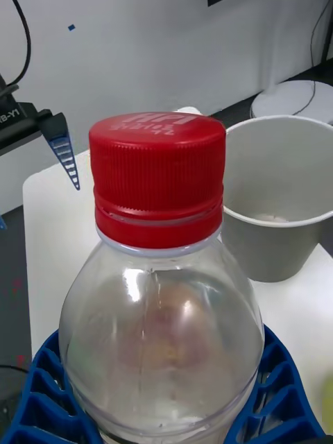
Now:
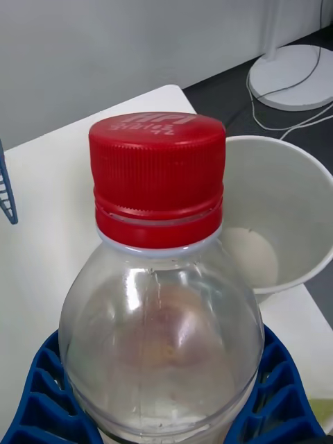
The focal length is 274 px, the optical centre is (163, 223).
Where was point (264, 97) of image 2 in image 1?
hidden
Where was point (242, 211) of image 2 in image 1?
[266, 196]
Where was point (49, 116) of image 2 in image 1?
hidden
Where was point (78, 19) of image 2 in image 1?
[98, 67]
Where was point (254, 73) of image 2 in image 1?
[257, 105]
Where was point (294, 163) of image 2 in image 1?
[311, 134]
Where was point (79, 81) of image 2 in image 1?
[98, 120]
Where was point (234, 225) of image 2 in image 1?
[259, 213]
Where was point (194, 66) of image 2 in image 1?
[201, 103]
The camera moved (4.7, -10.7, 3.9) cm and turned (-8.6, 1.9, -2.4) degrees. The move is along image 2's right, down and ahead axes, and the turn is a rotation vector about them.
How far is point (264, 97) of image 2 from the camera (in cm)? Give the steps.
Same point in image 1: hidden, so can't triangulate
Estimated depth ≈ 167.6 cm
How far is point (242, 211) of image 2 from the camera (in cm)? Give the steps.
Same point in image 1: (266, 196)
Lens distortion: small
Corrected for the turn = (266, 196) rotated by (8.6, -1.9, 2.4) degrees = (260, 158)
Disparity in y = 158 − 211 = -53 px
Pixels from centre = 158 − 223 = -65 px
Depth = (focal length × move down − pixels from centre × move ahead) ÷ disparity = (274 × (-10.7) − (-65) × 3.9) ÷ (-53) = (-2931.8 − (-253.5)) ÷ (-53) = -2678.3 ÷ (-53) = 50.5 cm
